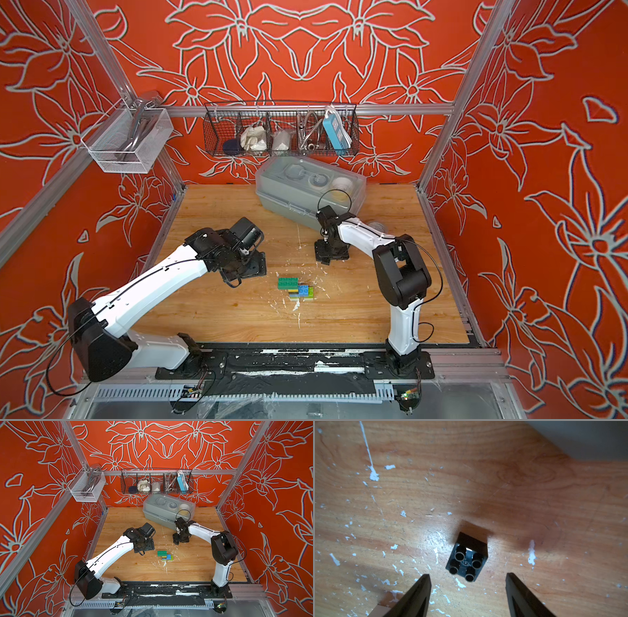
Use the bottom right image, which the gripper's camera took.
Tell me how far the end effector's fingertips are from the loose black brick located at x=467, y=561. About 1.4 centimeters.
